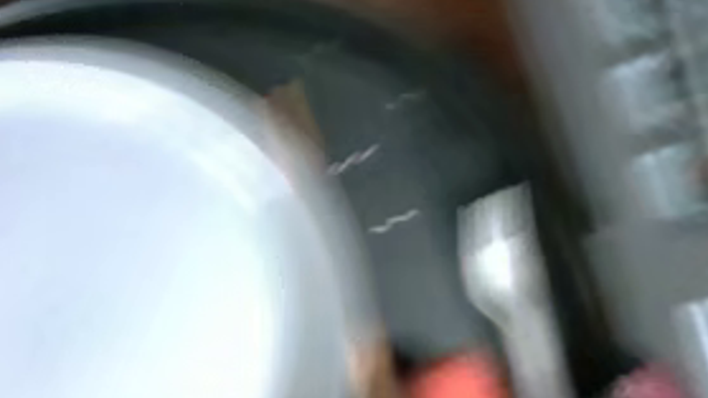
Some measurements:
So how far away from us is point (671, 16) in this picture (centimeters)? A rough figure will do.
Maybe 32 cm.
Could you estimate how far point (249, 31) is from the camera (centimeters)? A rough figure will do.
32 cm, roughly.
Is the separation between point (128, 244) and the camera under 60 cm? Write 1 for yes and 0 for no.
1
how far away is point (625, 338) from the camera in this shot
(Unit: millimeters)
381 mm from the camera.
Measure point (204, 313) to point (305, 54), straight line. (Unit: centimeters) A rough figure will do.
Just about 11 cm.
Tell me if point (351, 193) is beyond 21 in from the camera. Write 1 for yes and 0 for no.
0
